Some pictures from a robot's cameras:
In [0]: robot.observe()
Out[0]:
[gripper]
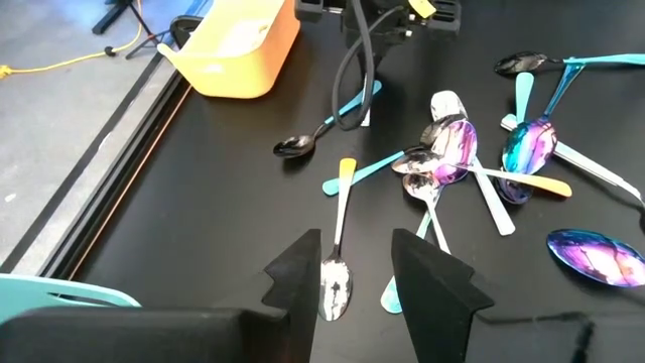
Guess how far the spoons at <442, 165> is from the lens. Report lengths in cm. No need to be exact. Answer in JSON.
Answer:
{"answer_cm": 33}
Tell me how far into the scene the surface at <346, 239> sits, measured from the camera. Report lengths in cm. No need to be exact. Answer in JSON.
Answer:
{"answer_cm": 32}
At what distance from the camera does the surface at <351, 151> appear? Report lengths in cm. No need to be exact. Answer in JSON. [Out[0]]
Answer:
{"answer_cm": 37}
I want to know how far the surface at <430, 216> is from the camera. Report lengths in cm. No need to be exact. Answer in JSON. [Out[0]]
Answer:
{"answer_cm": 31}
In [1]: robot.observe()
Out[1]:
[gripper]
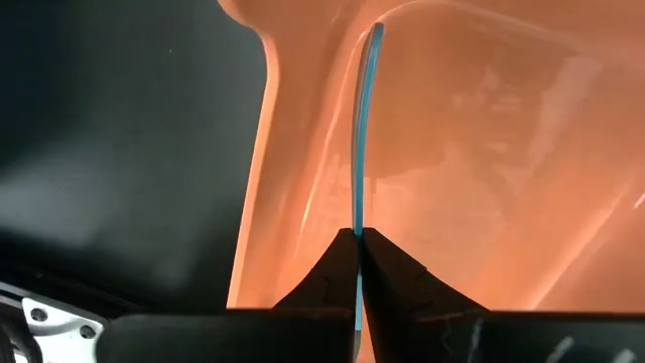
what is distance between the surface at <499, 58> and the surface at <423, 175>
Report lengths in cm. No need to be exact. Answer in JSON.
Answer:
{"answer_cm": 5}
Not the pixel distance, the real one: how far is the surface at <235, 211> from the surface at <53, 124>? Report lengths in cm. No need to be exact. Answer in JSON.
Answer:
{"answer_cm": 10}
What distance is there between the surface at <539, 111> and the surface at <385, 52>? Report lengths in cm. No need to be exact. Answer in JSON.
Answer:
{"answer_cm": 6}
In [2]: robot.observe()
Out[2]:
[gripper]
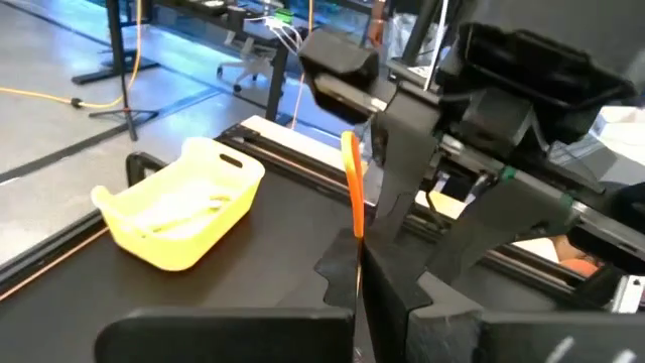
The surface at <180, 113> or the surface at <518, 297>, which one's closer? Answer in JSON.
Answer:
{"answer": "surface at <518, 297>"}
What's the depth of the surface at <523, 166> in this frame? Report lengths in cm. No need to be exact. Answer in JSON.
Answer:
{"answer_cm": 14}
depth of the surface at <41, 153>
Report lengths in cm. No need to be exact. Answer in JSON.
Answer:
{"answer_cm": 170}
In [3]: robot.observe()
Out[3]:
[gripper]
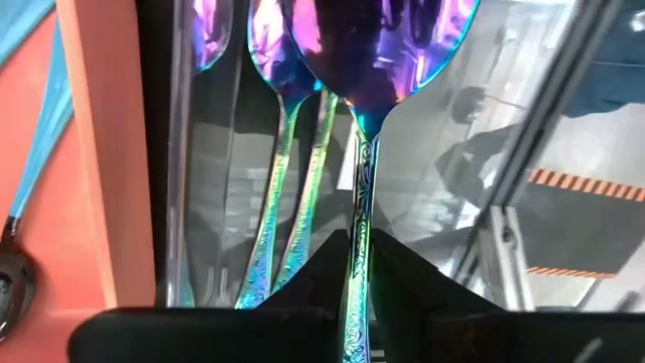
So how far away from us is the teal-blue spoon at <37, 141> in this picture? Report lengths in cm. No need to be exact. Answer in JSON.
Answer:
{"answer_cm": 13}
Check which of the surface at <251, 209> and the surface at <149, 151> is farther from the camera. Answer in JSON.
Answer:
{"answer": "surface at <251, 209>"}
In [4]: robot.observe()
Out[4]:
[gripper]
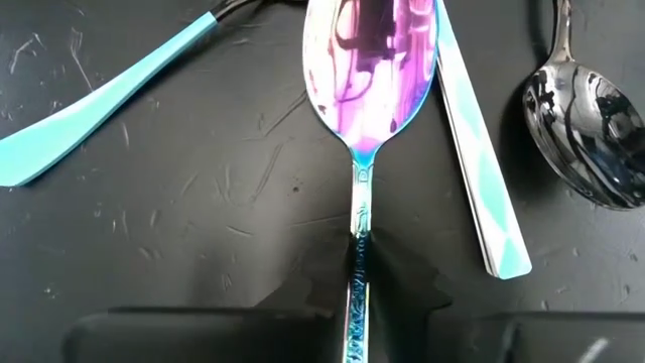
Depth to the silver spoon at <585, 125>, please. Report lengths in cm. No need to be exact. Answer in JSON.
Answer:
{"answer_cm": 10}
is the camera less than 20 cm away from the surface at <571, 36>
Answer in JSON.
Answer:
{"answer": true}
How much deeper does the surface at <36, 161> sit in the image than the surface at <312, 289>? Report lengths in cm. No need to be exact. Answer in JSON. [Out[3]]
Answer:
{"answer_cm": 7}
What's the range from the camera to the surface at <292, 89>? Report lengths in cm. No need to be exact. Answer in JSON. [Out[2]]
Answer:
{"answer_cm": 309}
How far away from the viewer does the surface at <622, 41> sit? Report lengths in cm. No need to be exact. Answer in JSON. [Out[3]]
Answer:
{"answer_cm": 17}
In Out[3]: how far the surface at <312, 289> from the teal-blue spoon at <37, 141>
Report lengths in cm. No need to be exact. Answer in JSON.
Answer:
{"answer_cm": 13}
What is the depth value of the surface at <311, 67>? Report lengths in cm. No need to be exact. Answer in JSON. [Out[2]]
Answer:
{"answer_cm": 15}
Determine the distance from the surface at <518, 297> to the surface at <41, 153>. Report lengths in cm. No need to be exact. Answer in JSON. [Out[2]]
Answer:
{"answer_cm": 218}
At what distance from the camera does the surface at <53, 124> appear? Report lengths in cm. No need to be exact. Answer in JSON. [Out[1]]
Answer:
{"answer_cm": 16}
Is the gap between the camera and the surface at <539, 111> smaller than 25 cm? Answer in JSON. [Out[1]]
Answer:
{"answer": true}
